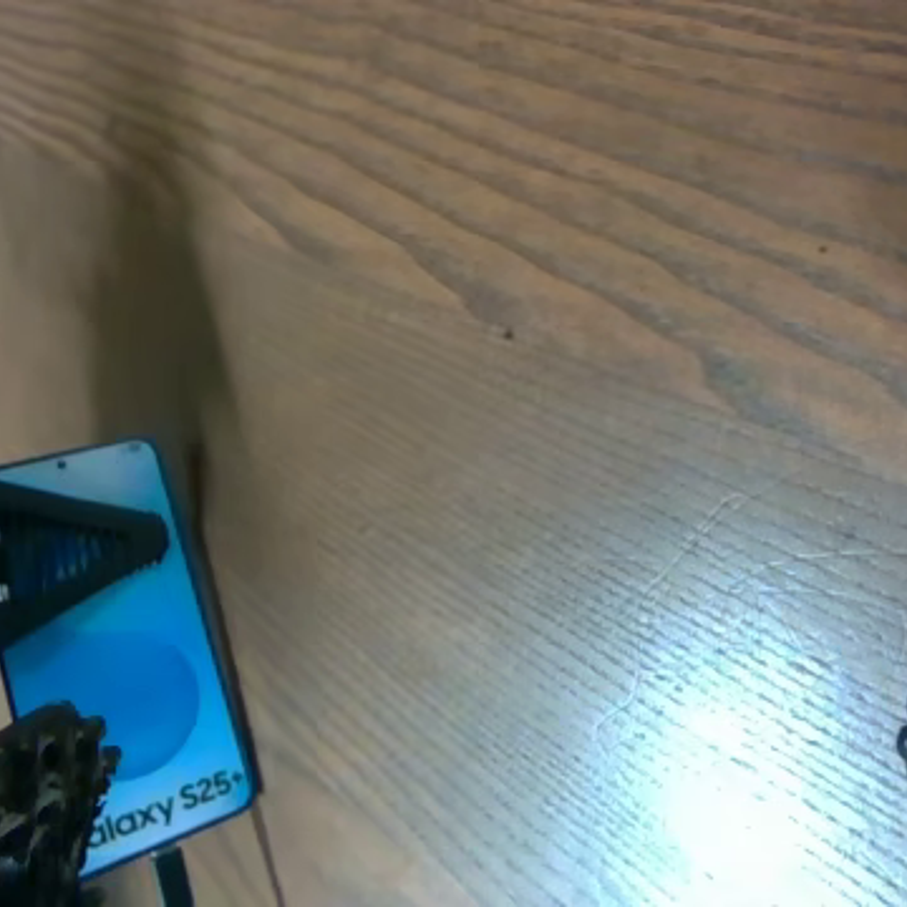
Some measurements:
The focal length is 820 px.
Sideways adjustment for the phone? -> left by 0.132 metres
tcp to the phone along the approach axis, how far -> 0.178 metres
